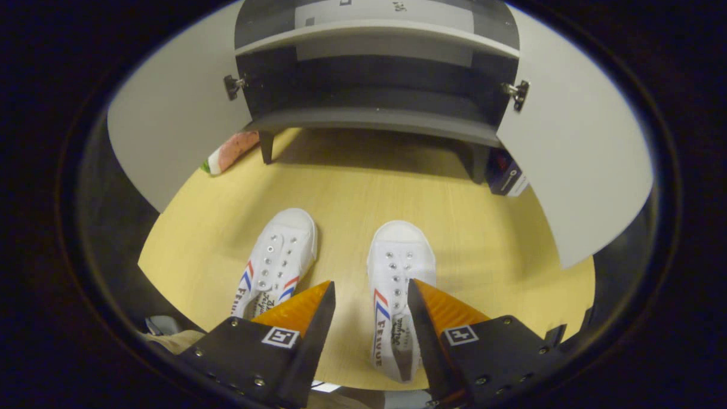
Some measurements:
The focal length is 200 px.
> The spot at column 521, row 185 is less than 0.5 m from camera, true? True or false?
true
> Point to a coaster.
not in the image
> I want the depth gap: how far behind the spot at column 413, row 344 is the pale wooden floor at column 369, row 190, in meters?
0.184
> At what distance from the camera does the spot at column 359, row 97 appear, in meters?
0.349
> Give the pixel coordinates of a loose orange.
not in this picture
